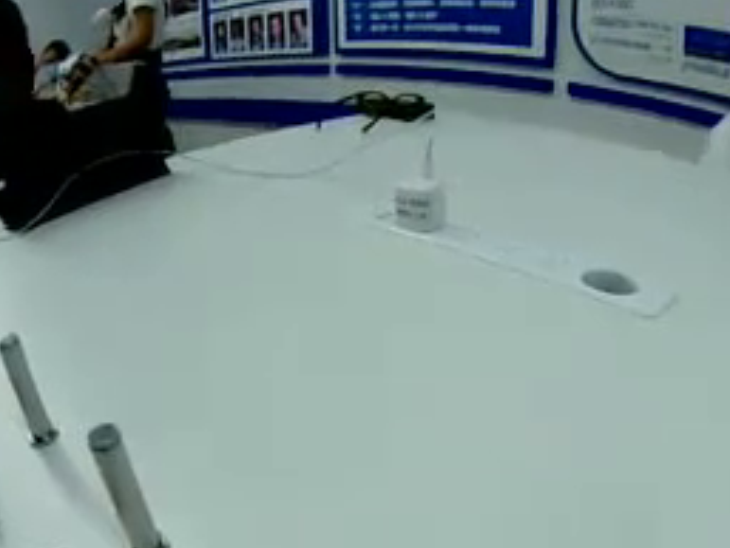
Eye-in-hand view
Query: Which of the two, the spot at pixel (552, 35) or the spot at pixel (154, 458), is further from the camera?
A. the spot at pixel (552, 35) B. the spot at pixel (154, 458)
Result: A
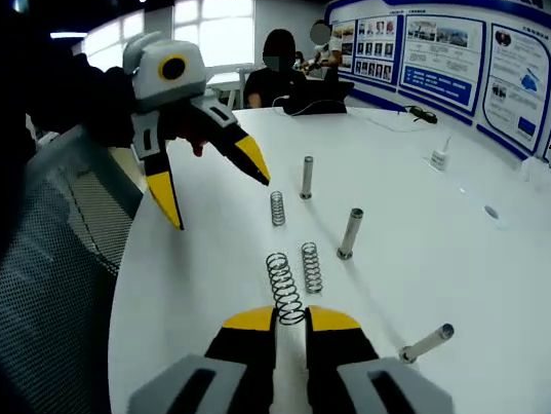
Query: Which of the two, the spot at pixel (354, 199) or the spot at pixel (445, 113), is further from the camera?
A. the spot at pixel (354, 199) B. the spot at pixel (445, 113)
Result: B
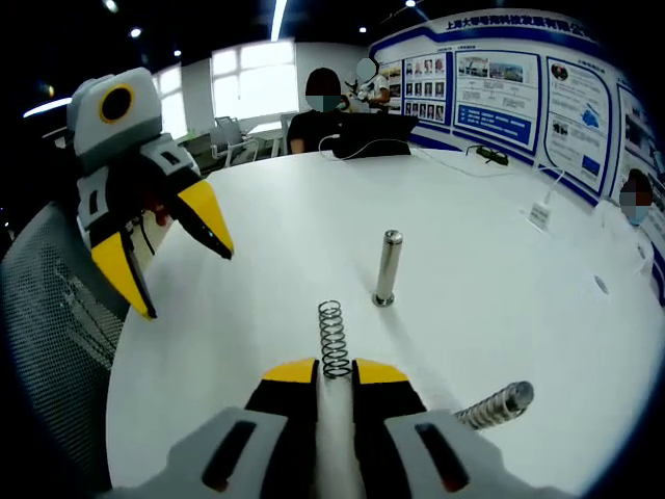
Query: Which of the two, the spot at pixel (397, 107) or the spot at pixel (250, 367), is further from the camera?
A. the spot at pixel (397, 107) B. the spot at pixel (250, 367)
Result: A
